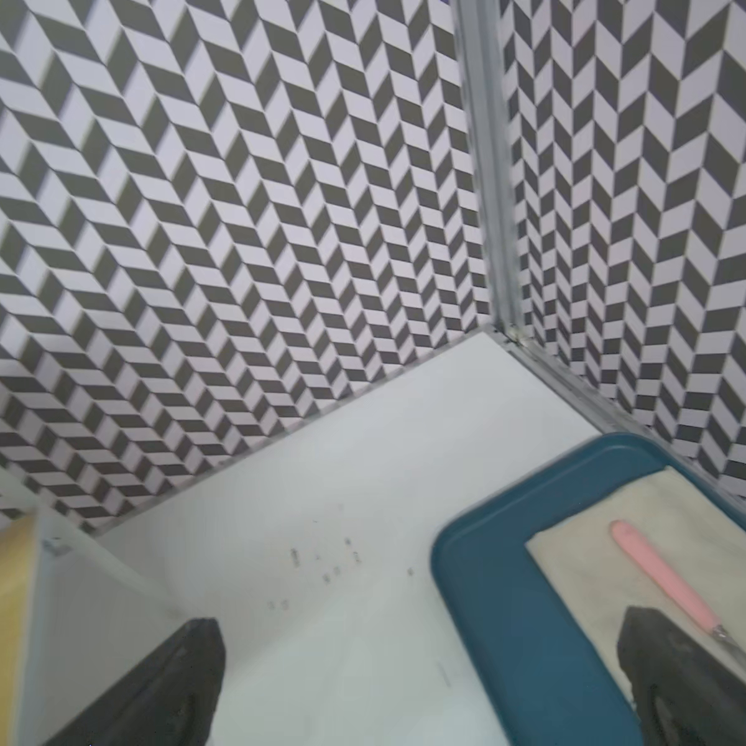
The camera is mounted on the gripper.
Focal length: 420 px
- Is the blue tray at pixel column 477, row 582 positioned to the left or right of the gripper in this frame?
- Right, I think.
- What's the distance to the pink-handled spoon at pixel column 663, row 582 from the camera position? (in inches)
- Close to 11.1 in.
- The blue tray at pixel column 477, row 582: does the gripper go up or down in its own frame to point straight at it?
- Move down.
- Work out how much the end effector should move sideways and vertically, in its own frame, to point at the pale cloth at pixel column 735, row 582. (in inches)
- You'd move 9.0 in right and 5.6 in down.
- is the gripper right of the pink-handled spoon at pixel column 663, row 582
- No.
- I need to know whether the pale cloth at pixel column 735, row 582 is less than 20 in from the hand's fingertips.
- Yes.
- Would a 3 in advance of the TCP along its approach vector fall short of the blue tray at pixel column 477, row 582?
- Yes.
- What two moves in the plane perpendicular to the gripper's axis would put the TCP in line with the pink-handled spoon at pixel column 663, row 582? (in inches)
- It's 7.3 in right and 5.9 in down.
